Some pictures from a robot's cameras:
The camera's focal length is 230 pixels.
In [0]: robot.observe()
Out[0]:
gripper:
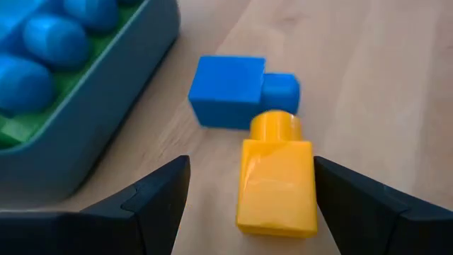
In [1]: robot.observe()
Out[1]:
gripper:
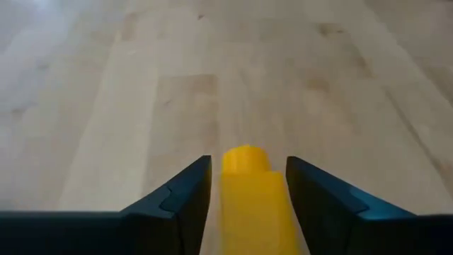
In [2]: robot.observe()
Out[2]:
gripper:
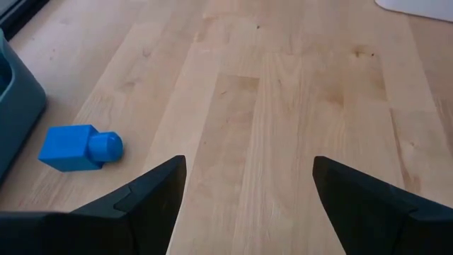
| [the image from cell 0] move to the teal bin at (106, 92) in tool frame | 78 mm left, then 32 mm up, then 30 mm forward |
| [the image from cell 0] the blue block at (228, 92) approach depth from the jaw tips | 25 mm |
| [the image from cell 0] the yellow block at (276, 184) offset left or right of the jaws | 10 mm right |
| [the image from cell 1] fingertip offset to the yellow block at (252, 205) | 1 mm right, then 13 mm down, then 10 mm back |
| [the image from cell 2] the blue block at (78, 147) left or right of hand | left |
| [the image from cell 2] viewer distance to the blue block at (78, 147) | 192 mm |
